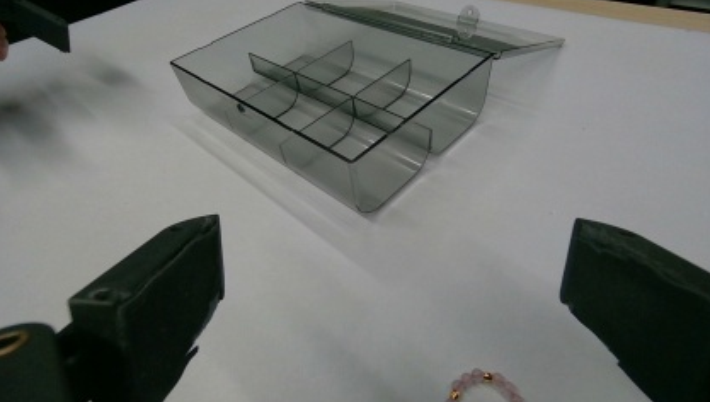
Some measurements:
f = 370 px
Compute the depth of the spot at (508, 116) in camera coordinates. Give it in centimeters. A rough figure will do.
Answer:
25
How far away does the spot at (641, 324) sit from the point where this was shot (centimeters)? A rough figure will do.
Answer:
7
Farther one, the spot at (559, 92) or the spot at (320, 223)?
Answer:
spot at (559, 92)
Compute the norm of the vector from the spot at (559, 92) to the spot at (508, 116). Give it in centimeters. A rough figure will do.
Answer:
5
